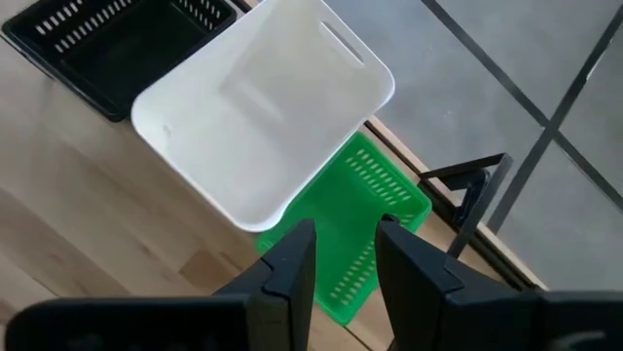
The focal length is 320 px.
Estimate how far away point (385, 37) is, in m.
1.549
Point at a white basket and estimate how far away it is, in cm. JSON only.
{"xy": [249, 115], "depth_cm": 33.9}
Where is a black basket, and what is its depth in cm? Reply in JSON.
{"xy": [104, 44], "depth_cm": 34.9}
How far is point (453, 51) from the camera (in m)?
1.658
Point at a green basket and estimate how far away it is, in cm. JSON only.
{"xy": [360, 189], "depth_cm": 37.0}
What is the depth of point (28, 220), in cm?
32.2
